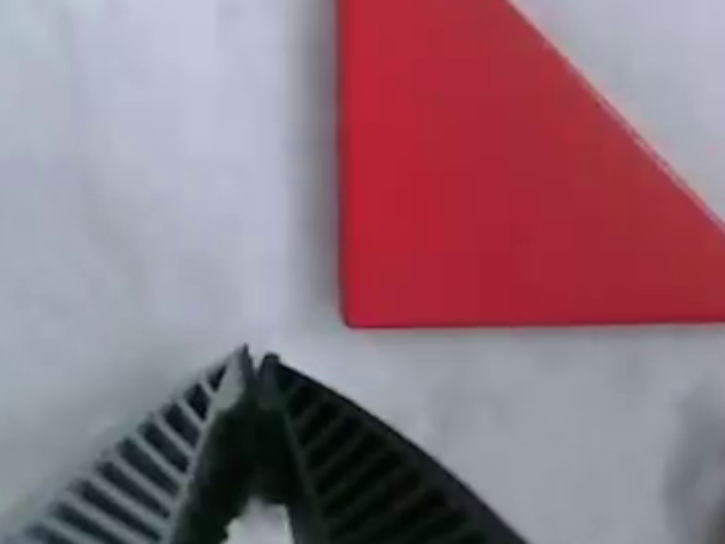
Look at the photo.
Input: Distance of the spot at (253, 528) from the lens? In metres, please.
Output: 0.132 metres.
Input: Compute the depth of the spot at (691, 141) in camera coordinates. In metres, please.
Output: 0.139 metres.
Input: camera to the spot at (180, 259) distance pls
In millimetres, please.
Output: 129 millimetres.
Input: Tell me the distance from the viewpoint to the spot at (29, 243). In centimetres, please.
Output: 12.6 centimetres.
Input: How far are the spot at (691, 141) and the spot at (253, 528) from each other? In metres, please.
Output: 0.085 metres.
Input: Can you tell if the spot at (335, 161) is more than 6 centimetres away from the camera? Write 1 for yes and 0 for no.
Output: 1
